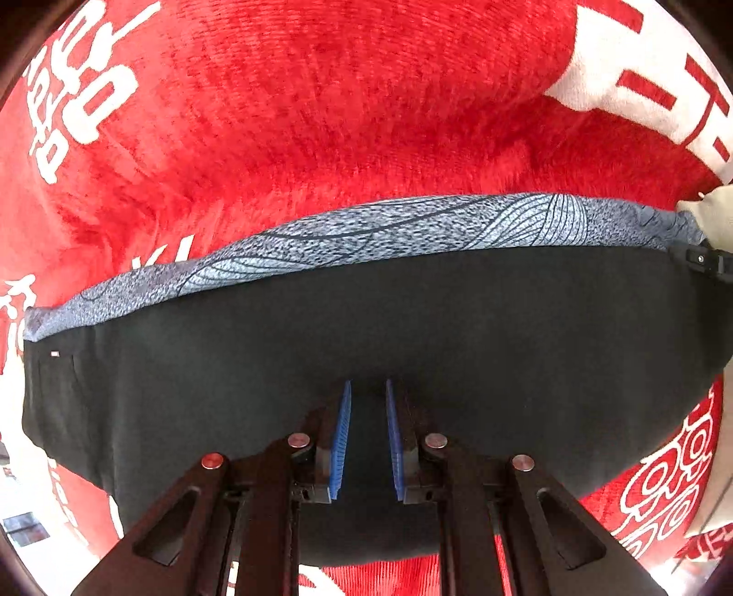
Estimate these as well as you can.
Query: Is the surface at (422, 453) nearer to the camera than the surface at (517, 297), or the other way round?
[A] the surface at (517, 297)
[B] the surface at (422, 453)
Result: [B]
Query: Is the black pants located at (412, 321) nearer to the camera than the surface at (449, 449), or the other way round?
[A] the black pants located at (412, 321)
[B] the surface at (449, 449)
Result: [B]
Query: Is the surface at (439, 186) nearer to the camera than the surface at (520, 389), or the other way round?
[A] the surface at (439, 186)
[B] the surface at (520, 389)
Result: [B]
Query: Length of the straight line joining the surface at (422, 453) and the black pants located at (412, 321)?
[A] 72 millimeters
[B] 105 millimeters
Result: [A]
